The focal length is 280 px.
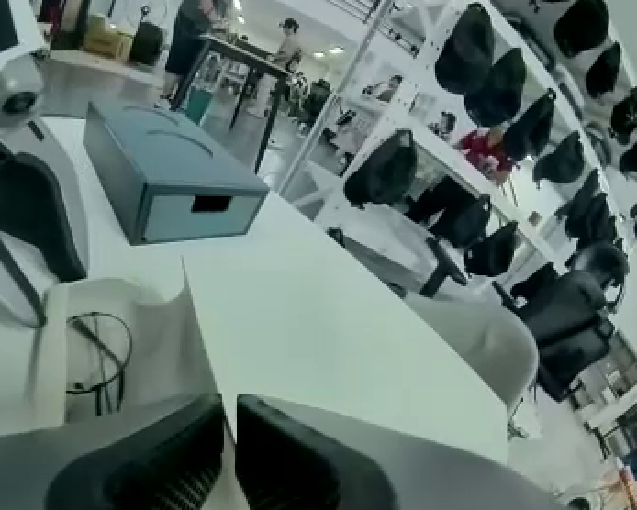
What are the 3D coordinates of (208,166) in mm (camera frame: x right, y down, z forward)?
(-115, -99, 277)

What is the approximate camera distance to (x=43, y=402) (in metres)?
0.088

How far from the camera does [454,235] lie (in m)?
1.051

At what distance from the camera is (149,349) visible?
0.150 metres

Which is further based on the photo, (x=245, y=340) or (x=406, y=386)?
(x=406, y=386)

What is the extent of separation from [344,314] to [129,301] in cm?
24.3

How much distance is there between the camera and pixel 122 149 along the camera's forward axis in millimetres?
215

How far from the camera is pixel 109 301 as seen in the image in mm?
159

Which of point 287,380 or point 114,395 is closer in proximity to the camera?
point 114,395

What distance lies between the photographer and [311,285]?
34.8 cm

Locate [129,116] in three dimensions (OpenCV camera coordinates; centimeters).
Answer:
(-23.0, -18.5, 27.8)

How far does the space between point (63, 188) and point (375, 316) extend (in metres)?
0.371

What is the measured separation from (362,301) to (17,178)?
1.281 feet

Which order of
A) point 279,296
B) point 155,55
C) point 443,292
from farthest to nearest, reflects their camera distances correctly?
point 155,55 > point 443,292 > point 279,296

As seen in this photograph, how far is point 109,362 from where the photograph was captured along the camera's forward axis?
0.134 m

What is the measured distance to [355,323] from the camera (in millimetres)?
341

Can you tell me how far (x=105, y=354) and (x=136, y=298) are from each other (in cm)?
5.5

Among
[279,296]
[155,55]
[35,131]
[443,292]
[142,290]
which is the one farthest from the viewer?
[155,55]

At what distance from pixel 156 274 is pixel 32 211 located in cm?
11.8

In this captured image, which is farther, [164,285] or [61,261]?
[164,285]

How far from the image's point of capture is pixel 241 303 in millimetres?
255

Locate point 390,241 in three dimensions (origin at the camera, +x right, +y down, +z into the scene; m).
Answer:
(0.271, -0.052, 1.087)

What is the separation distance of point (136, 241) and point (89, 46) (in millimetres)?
5658
